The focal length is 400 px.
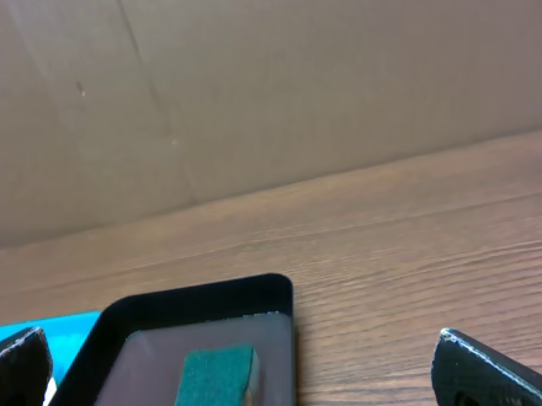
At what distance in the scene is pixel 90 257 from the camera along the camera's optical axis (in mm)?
573

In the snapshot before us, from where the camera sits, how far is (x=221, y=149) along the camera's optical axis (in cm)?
61.1

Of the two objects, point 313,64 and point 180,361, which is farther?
point 313,64

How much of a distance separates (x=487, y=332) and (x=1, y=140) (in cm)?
68.9

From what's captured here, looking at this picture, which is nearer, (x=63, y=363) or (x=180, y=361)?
(x=180, y=361)

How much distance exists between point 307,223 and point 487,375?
16.98 inches

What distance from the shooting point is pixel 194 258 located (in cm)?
49.8

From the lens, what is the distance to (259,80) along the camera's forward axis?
0.562 meters

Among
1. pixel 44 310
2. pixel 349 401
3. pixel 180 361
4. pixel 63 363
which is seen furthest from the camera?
pixel 44 310

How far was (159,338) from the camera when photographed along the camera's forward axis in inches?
14.83

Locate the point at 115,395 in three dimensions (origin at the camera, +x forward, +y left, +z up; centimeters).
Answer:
(32.6, 13.2, -16.3)

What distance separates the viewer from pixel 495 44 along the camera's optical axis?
0.542 m

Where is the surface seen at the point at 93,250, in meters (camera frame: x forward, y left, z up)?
(0.592, 0.273, -0.073)

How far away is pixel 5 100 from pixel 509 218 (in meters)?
0.681

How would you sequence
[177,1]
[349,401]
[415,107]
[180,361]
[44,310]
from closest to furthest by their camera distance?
[349,401]
[180,361]
[44,310]
[177,1]
[415,107]

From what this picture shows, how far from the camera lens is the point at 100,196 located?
650 mm

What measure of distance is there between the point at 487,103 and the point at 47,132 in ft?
2.133

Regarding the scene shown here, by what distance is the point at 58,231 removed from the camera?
68.6 centimetres

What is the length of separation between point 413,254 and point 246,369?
20.9 cm

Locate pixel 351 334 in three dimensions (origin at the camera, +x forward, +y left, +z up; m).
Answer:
(0.332, -0.065, -0.107)

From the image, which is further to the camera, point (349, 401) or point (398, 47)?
point (398, 47)

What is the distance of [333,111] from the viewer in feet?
1.914

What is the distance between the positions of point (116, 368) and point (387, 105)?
478mm
